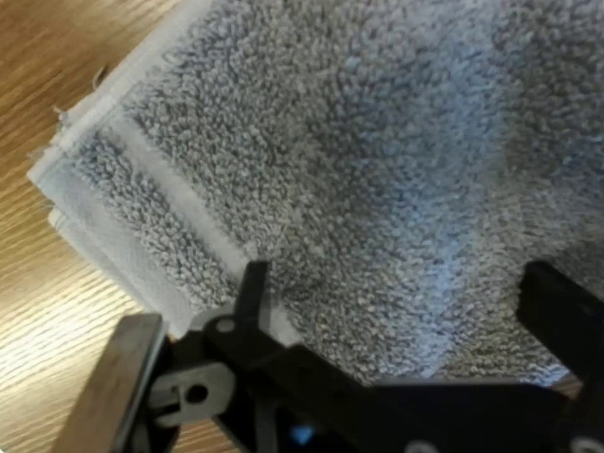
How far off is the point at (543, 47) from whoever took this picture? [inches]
5.3 inches.

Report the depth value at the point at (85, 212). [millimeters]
170 millimeters.

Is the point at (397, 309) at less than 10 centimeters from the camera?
Nope.

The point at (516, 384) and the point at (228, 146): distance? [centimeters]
11.3 centimeters.

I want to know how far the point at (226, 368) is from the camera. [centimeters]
10.6 centimeters.

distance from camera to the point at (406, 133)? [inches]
5.8 inches.

